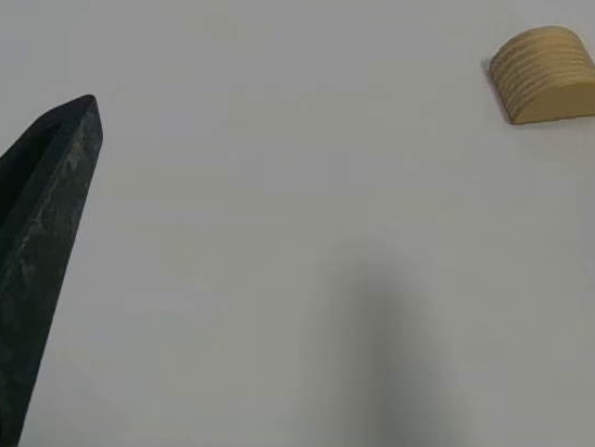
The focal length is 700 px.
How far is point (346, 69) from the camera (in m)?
0.263
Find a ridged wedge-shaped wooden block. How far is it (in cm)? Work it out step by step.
Location: (546, 79)
Opposite edges: (544, 27), (555, 118)
Apparent size = sqrt((555 - 544)^2 + (118 - 27)^2) = 92 px
Physical size: about 3.2 cm
Distance = focal length * physical size / apparent size = 700 * 3.2 / 92 = 24.3 cm
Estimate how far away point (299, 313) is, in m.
0.195
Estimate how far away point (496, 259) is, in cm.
20.4
